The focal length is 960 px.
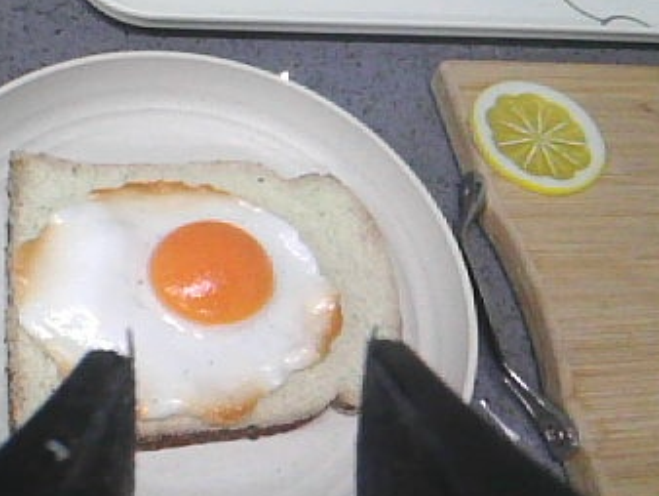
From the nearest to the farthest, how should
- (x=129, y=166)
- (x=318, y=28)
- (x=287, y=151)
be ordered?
1. (x=129, y=166)
2. (x=287, y=151)
3. (x=318, y=28)

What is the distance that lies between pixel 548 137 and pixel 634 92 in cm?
6.5

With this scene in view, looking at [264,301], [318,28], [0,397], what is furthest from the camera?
[318,28]

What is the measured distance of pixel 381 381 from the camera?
0.114 m

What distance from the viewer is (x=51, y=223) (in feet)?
1.018

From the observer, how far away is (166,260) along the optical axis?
12.38 inches

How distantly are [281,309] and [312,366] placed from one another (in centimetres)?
2.1

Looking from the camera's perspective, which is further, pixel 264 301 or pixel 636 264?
pixel 636 264

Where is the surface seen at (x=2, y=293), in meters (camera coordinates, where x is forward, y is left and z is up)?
(0.317, 0.110, -0.016)

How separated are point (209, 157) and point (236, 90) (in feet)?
0.094

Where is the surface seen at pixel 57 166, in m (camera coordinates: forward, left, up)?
(0.331, 0.096, 0.028)

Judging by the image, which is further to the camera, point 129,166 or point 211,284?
point 129,166

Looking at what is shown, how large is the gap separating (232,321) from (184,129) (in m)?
0.097

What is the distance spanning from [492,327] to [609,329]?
42 millimetres

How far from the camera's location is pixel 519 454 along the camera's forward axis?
0.299 feet

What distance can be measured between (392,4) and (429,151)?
90mm

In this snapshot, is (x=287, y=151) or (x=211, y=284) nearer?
(x=211, y=284)

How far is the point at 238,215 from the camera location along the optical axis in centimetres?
33.5

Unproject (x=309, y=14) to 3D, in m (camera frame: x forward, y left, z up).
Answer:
(0.437, 0.009, 0.107)

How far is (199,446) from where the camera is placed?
31.1 cm

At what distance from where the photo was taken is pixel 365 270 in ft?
1.137

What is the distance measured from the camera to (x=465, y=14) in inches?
18.83

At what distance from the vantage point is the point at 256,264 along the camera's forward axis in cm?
32.3
